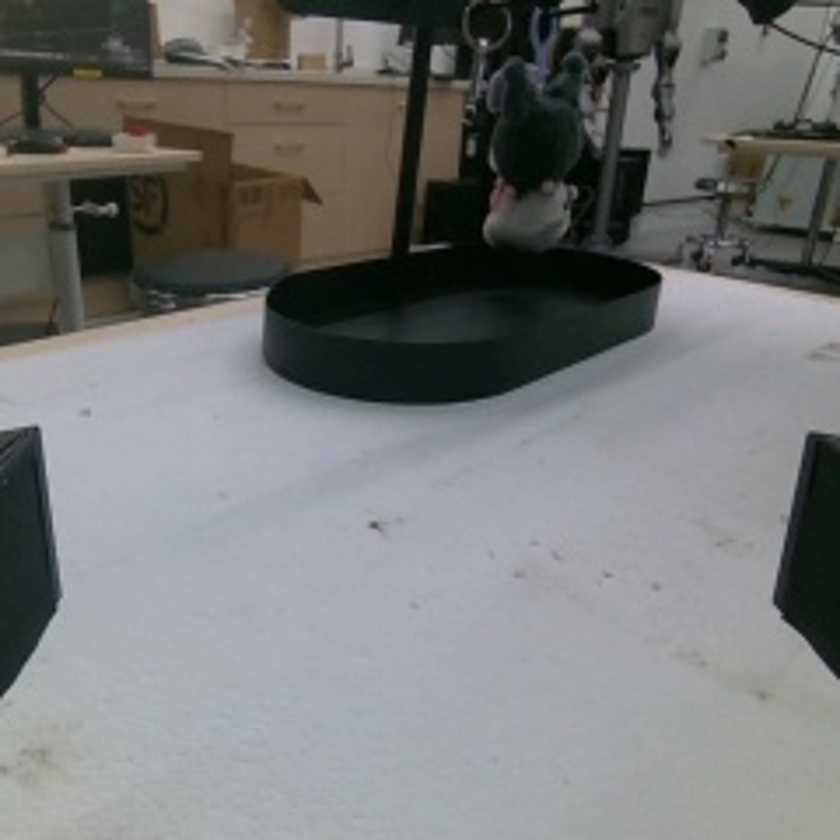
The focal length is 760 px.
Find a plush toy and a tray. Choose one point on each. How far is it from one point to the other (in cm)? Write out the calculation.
Plush toy: at (537, 131), depth ≈ 48.7 cm
Tray: at (456, 316), depth ≈ 49.5 cm
Gap across the image ≈ 12.9 cm
Depth gap = 49.5 - 48.7 = 0.8 cm
Distance = √(gap across the image² + depth gap²) = √(12.9² + 0.8²) = 12.9 cm
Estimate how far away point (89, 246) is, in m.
2.381
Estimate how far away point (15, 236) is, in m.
2.027
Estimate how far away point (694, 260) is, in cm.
346.5
